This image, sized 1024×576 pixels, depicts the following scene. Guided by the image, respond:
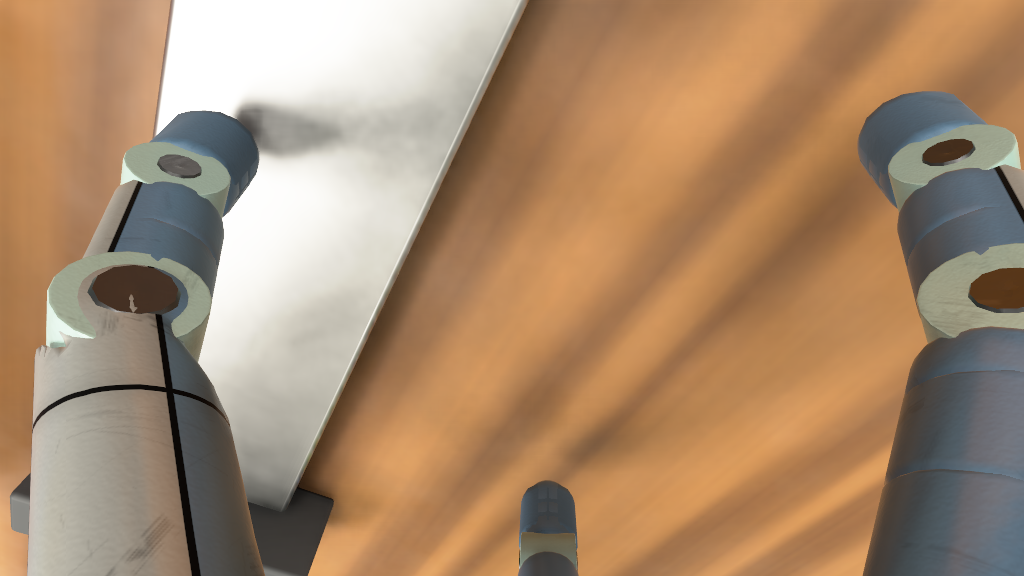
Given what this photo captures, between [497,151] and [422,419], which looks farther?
[422,419]

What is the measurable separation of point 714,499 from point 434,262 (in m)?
0.150

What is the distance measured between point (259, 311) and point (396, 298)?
3.9 cm

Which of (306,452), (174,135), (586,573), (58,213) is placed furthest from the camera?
(586,573)

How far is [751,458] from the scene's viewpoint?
7.79 inches

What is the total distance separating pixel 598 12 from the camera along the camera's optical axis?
11.8 cm

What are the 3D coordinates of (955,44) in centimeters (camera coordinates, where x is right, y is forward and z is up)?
(9.9, 11.8, 5.4)

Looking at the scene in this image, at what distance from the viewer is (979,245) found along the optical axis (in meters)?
0.068

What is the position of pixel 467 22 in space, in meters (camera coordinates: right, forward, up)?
(-0.009, 0.109, 0.054)

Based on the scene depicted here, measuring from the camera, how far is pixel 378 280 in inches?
5.71

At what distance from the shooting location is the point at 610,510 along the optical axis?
22.0 centimetres

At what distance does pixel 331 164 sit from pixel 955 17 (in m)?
0.144

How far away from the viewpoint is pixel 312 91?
4.63 inches

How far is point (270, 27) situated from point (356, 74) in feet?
0.062

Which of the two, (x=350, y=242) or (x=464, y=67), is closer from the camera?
(x=464, y=67)

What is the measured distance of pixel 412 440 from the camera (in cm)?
20.1

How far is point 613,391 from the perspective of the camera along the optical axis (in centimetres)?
18.2

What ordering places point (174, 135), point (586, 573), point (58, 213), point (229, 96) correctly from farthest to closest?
point (586, 573)
point (58, 213)
point (229, 96)
point (174, 135)

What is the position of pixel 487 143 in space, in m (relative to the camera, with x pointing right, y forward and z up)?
(-0.006, 0.136, 0.037)

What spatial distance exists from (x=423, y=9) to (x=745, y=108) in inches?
3.09

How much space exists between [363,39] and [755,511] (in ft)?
0.722

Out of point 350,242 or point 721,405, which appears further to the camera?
point 721,405

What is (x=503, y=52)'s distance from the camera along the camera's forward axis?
11.3 centimetres
